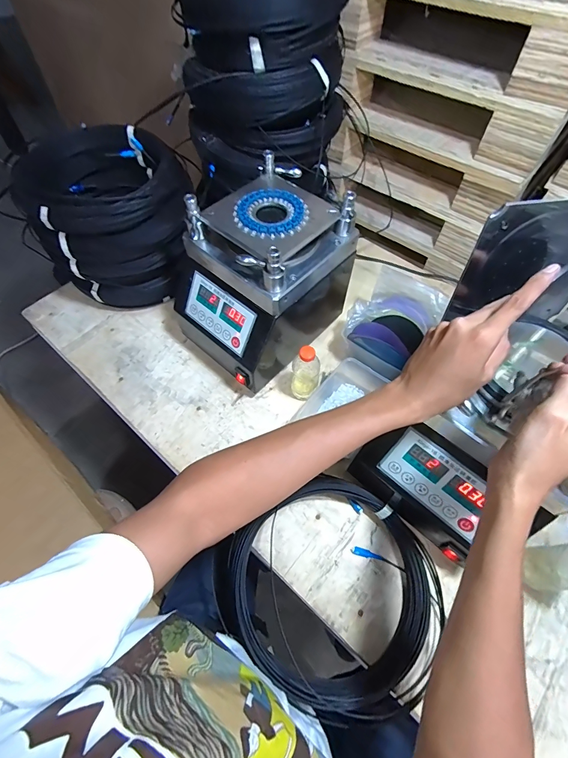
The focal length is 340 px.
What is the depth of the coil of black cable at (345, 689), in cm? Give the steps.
Endpoints: (267, 511), (416, 706)
Actual size ≈ 36.0 cm
Apparent size = √((416 − 267)² + (706 − 511)²) = 245 px
Depth = focal length × actual size / apparent size = 340 × 36.0 / 245 = 50.0 cm
